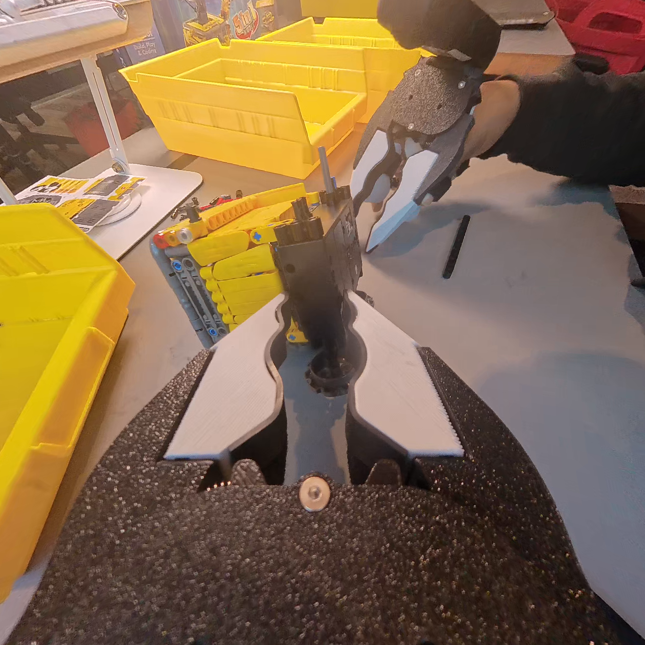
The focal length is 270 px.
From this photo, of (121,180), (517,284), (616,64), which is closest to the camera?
(517,284)

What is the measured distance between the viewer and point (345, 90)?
1.463 ft

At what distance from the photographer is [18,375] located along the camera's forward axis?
0.22 meters

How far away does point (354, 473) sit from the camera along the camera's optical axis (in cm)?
17.4

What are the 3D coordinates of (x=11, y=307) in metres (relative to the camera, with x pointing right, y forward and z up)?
(-0.273, 0.237, 0.013)

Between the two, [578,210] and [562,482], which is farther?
[578,210]

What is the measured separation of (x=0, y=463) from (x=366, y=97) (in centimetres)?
57.8

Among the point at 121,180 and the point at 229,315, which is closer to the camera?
the point at 229,315

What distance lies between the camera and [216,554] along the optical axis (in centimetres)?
4.4

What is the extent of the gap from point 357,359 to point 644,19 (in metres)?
1.17

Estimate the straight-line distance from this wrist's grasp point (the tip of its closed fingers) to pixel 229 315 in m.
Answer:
0.06

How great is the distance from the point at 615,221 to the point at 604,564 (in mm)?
349

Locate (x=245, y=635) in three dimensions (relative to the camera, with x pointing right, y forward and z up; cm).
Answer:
(-1.1, 3.7, -4.3)

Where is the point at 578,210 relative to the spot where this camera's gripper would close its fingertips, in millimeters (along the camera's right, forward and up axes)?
(307, 171, 119)

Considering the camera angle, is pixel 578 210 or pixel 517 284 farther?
pixel 578 210

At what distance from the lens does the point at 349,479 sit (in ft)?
0.57

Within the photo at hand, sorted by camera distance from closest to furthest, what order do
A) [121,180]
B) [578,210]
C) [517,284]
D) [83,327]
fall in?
[83,327] < [517,284] < [578,210] < [121,180]

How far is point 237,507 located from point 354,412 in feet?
0.12

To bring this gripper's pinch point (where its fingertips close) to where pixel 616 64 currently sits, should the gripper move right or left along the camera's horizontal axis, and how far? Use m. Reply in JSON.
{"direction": "right", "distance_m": 0.750}

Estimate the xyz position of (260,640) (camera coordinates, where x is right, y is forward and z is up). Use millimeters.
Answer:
(-8, 37, -43)

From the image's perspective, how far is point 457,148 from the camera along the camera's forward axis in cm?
22.5

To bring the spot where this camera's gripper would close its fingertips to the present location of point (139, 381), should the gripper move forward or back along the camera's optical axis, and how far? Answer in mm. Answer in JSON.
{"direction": "forward", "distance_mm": 64}

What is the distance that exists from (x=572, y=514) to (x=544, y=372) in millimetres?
93

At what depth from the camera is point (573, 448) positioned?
0.583 ft

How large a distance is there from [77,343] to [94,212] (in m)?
0.25

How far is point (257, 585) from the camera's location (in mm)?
41

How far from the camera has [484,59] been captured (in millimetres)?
216
